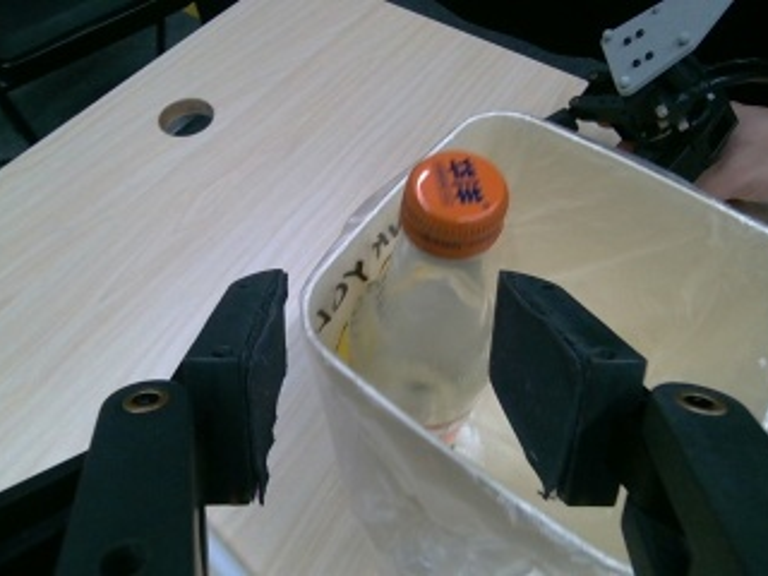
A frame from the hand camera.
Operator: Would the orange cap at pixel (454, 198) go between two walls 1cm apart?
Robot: no
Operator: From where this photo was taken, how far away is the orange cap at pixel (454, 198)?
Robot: Maybe 13.4cm.
